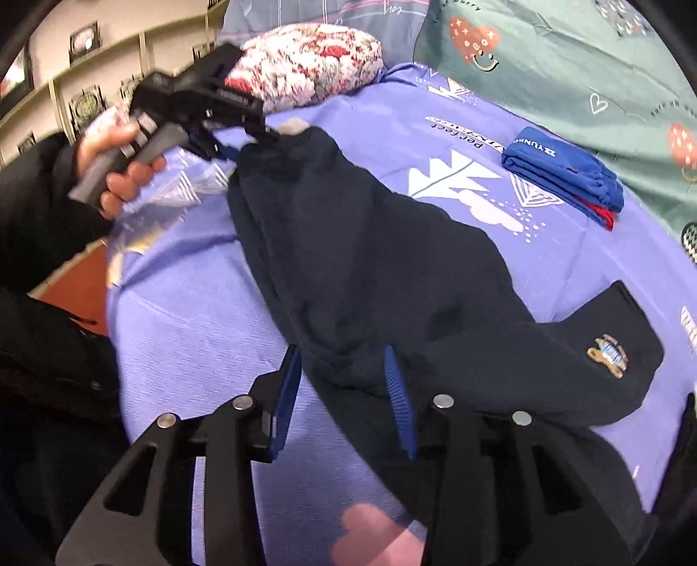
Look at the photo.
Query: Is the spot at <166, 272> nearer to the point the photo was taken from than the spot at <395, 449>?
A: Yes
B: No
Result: B
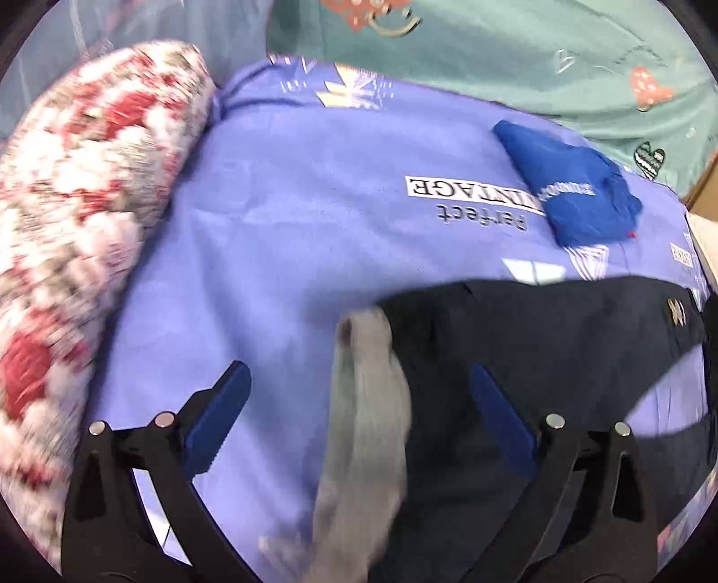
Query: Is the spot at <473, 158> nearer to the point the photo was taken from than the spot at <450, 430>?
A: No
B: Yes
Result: A
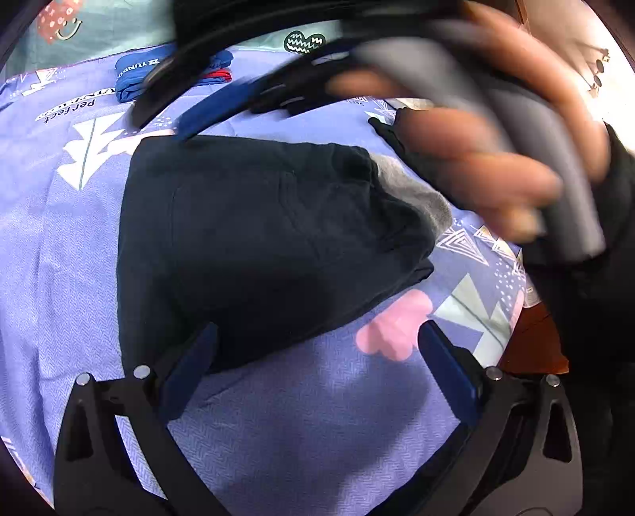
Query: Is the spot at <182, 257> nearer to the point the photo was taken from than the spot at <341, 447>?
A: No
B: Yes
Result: A
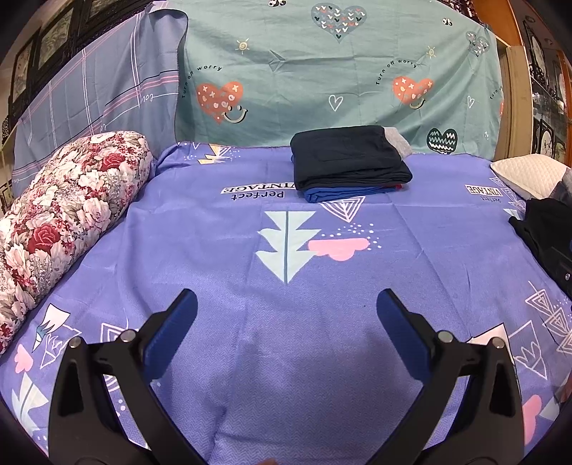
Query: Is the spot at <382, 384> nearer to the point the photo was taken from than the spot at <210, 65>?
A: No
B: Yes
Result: B
